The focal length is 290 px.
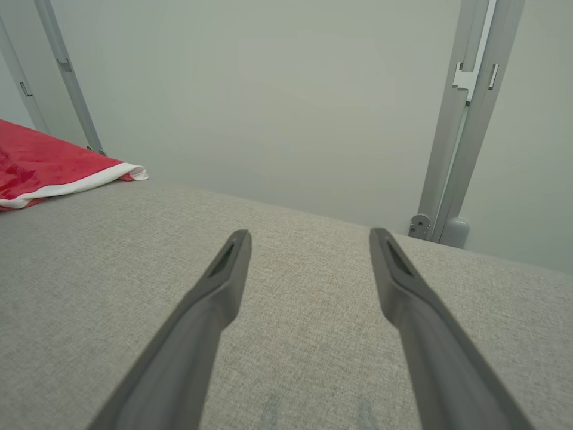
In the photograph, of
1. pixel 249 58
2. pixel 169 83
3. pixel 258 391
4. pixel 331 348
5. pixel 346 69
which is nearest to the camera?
pixel 258 391

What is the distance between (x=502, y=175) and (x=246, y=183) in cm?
53.2

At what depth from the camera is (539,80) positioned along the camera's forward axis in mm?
387

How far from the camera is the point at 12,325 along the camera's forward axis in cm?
21.9

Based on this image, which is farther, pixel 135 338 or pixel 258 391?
pixel 135 338

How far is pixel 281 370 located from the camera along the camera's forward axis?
0.178 metres

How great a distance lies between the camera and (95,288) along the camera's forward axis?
9.67 inches

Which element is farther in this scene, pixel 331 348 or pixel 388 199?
pixel 388 199

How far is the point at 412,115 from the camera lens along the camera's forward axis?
1.592 ft

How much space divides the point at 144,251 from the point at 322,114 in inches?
16.10

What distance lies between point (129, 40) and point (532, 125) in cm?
83.8

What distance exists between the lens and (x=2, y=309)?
233mm

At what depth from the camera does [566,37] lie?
1.151ft

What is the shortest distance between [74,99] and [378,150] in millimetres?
904

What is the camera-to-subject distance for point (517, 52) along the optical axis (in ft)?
1.261

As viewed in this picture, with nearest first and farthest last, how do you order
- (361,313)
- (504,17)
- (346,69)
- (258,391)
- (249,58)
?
1. (258,391)
2. (361,313)
3. (504,17)
4. (346,69)
5. (249,58)

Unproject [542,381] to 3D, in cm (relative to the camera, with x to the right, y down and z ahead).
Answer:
(15.1, 9.9, 16.3)

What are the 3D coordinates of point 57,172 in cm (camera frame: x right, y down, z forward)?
(-31.7, -5.9, 41.4)

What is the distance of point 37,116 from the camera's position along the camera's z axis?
2.695ft

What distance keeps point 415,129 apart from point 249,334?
0.443 metres

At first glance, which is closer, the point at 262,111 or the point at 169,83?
the point at 262,111

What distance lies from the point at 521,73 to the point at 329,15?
29.9 centimetres

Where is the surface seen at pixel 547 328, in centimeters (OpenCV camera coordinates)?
(18.5, 8.1, 19.6)
